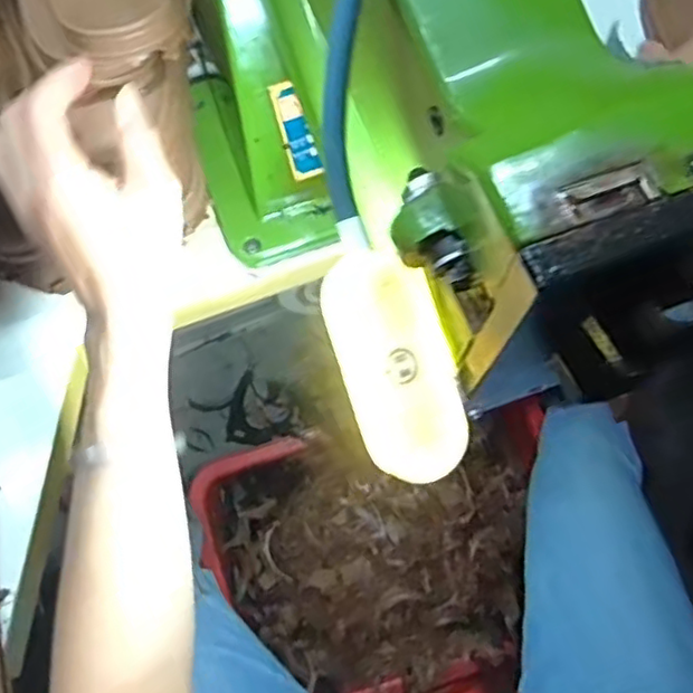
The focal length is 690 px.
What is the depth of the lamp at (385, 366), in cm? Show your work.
Edge pixels: (356, 250), (432, 483)
Real size ≈ 8.1 cm
Apparent size = √((432 - 356)² + (483 - 250)²) = 245 px
Distance from the camera = focal length · real size / apparent size = 690 · 8.1 / 245 = 22.8 cm
